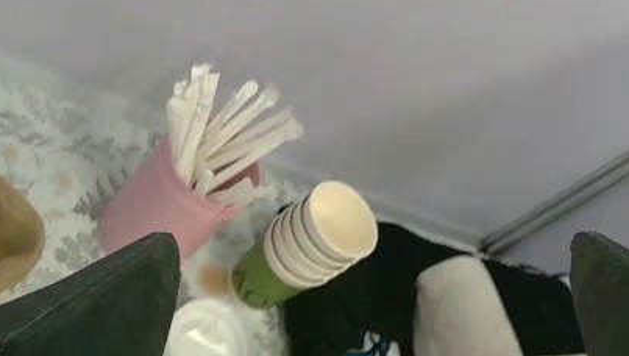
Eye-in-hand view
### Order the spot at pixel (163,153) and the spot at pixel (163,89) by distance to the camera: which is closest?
The spot at pixel (163,153)

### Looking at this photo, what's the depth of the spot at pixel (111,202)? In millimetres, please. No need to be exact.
733 millimetres

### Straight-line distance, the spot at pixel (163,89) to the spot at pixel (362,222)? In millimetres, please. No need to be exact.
299 millimetres

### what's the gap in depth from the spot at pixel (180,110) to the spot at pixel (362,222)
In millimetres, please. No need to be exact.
117 millimetres

